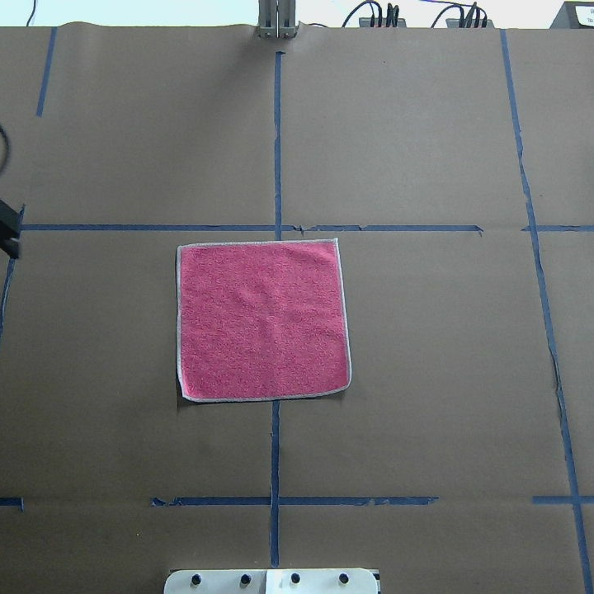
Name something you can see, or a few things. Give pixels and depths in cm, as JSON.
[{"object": "grey metal post", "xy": [277, 19], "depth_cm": 99.1}]
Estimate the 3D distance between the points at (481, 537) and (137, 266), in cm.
60.9
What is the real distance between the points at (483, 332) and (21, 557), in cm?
68.8
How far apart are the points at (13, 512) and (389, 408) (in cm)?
51.3
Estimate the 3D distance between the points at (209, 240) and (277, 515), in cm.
41.0
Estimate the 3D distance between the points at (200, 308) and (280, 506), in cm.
29.8
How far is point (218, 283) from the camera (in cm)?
85.7
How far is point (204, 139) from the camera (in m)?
0.953
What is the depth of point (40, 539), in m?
0.736
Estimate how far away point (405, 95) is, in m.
0.986
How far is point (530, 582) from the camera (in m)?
0.724
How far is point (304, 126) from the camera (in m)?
0.969
